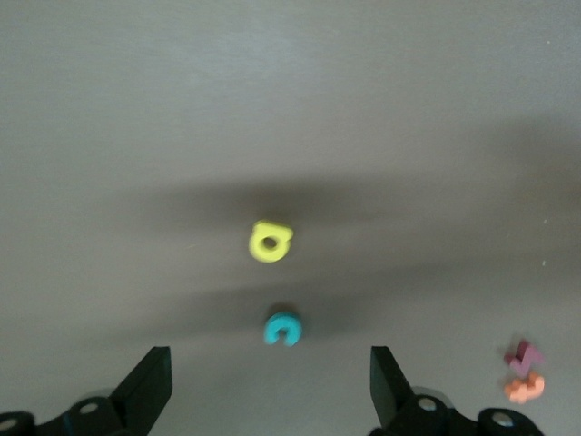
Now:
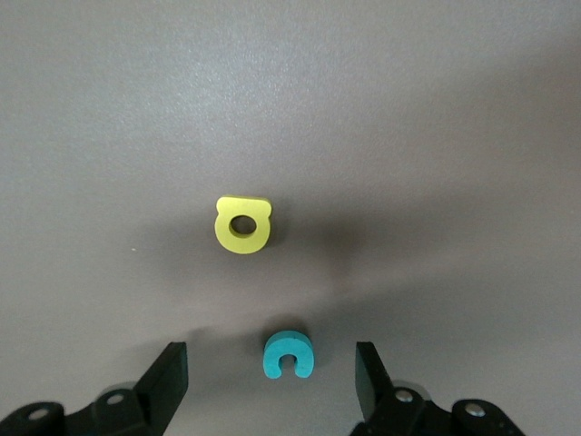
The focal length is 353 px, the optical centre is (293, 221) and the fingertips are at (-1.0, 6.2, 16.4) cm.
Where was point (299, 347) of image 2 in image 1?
[291, 324]
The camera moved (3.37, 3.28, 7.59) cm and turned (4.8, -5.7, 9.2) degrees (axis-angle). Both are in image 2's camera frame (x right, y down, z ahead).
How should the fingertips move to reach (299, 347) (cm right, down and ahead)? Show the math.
In image 1: (291, 324)
Lens distortion: small
Without the rotation = (291, 324) rotated by (-4.8, 5.7, -9.2) degrees = (346, 354)
Parallax in x = 346 - 299 = 47 px
Pixels from centre = 346 - 293 = 53 px
Depth = (focal length * move right - pixels from centre * move ahead) / parallax = (353 * 3.37 - 53 * 7.59) / 47 = (1189.61 - 402.27) / 47 = 787.34 / 47 = 16.8 cm
Right of the camera = (x - centre x) * depth / focal length = (299 - 293) * 16.8 / 353 = 0.3 cm
Down from the camera = (y - centre y) * depth / focal length = (347 - 221) * 16.8 / 353 = 6.0 cm
Offset = (right, down, depth) - fingertips = (0.3, 6.0, 16.8) - (-1.0, 6.2, 16.4) = (1.3, -0.2, 0.4) cm
Is that point where the fingertips would close? yes
